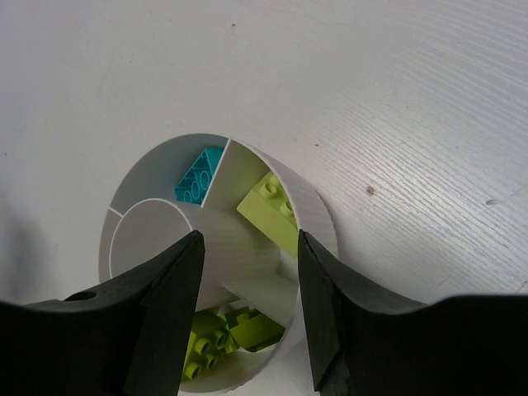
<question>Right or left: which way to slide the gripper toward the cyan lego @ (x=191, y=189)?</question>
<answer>left</answer>
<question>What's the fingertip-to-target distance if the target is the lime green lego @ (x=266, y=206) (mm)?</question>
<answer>~46 mm</answer>
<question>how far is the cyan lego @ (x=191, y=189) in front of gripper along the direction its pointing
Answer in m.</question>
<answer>~0.073 m</answer>
